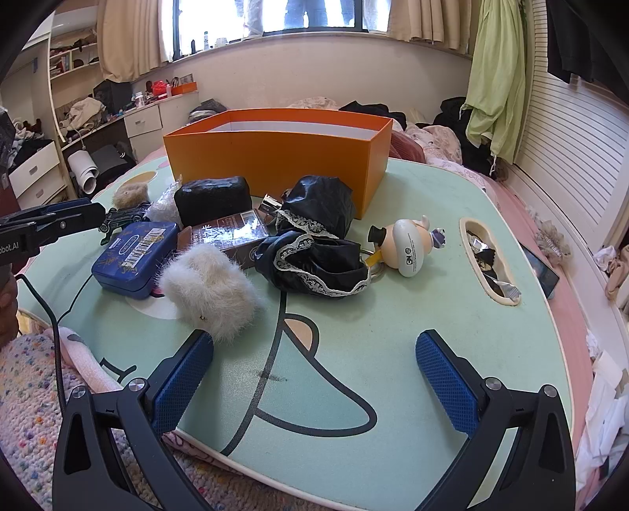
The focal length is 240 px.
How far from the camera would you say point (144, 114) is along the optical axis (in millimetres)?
1087

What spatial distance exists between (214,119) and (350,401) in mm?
365

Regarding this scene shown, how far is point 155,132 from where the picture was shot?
1168 millimetres

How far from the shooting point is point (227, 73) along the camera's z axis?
117.3 cm

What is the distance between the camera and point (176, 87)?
3.753ft

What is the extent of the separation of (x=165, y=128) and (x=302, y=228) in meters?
1.586

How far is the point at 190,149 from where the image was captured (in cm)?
22.1

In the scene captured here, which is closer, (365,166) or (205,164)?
(365,166)

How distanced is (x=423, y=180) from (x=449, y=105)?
94.4cm

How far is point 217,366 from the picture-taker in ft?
0.361

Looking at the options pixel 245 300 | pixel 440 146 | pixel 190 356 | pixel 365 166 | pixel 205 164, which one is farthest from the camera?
pixel 440 146

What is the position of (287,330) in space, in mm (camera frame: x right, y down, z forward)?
(-12, 37, 127)

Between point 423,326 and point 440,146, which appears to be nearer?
point 423,326

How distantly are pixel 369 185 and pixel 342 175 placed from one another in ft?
0.089

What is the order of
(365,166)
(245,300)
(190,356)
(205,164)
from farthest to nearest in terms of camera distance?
(205,164) → (365,166) → (245,300) → (190,356)

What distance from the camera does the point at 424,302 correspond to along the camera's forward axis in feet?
0.449

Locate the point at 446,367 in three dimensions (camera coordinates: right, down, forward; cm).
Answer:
(5.2, 4.1, 7.8)

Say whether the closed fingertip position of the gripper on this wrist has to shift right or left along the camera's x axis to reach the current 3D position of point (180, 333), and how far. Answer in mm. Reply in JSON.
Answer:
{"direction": "left", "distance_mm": 75}

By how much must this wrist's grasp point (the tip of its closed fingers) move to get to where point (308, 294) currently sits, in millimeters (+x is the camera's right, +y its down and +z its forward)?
(-3, -17, 13)

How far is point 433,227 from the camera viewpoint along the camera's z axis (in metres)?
0.197

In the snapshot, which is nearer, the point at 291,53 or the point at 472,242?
the point at 472,242

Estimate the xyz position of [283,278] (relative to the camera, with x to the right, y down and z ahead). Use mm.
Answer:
(-16, 10, 136)

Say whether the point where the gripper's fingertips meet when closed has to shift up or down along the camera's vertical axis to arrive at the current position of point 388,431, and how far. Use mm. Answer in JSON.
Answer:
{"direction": "down", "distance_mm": 38}

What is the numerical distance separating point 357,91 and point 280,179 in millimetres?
1261

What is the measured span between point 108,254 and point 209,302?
0.113 meters

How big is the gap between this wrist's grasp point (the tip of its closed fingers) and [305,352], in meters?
0.016

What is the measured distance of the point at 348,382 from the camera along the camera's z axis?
0.104 metres
